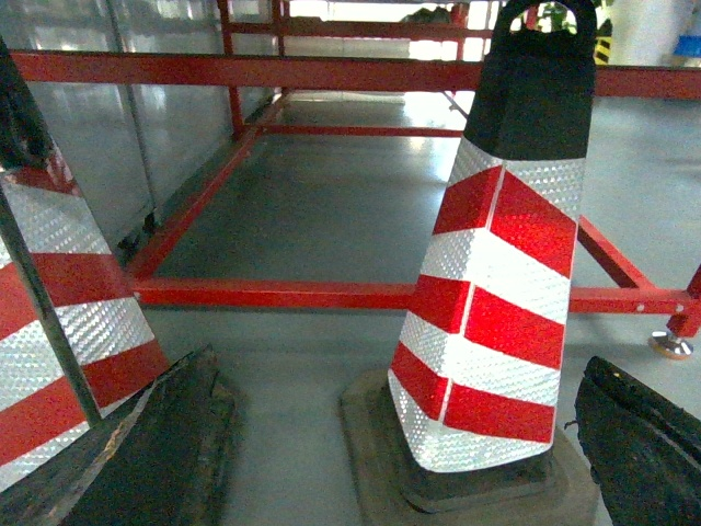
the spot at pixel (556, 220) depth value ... 18.5 inches.
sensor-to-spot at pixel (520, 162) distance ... 17.3 inches.
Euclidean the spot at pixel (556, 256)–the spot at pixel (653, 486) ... 17.7 inches.
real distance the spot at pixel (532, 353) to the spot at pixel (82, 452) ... 21.4 inches.
